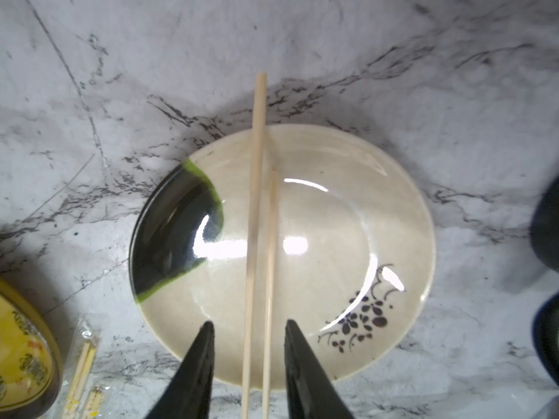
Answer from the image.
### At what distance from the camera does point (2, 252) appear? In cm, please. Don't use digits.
Twelve centimetres.

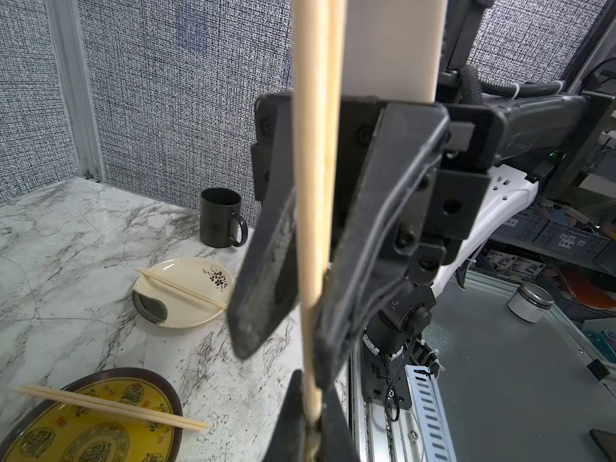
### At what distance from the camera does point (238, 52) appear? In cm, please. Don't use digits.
Fifty-four centimetres.

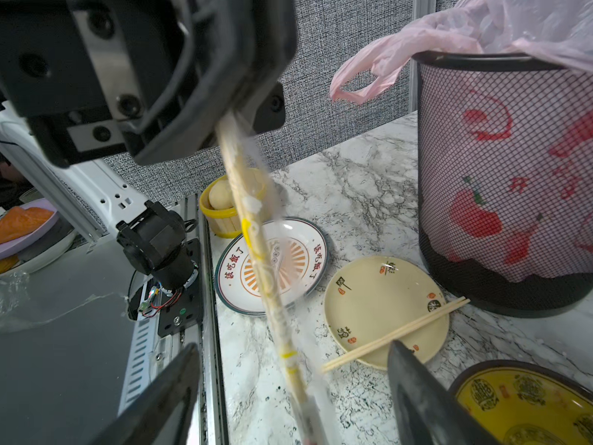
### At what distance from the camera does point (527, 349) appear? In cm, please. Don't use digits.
Twenty-eight centimetres.

